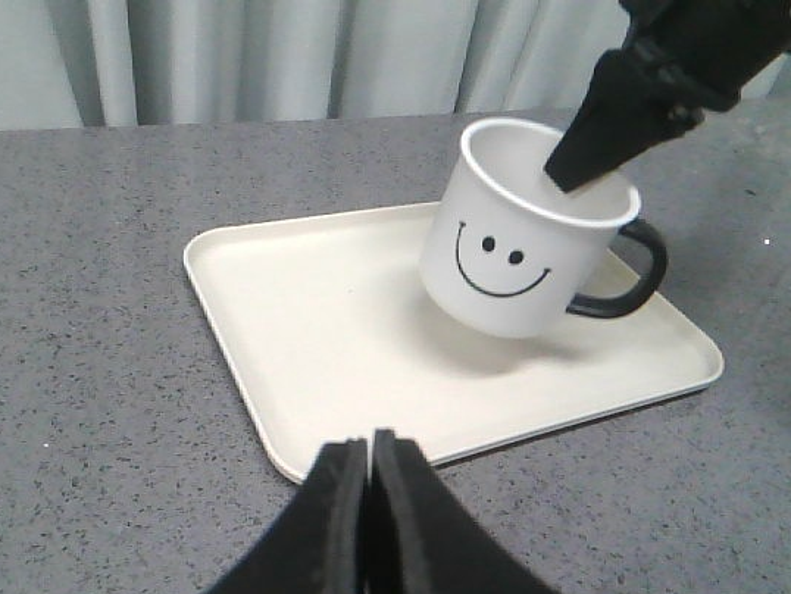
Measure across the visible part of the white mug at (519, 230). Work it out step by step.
Real size ≈ 13.1 cm
Opposite edges: (440, 203), (660, 279)
Apparent size = √((660 - 440)² + (279 - 203)²) = 233 px
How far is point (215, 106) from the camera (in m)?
0.64
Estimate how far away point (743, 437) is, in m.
0.42
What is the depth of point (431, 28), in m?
0.65
